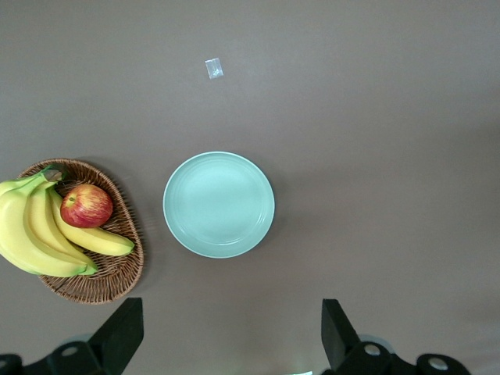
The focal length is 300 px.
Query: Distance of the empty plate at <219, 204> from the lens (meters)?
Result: 0.556 meters
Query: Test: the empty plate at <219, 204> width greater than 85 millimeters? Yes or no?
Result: yes
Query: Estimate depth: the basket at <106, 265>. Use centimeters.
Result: 57.3 centimeters
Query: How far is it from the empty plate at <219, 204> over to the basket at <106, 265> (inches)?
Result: 9.7 inches
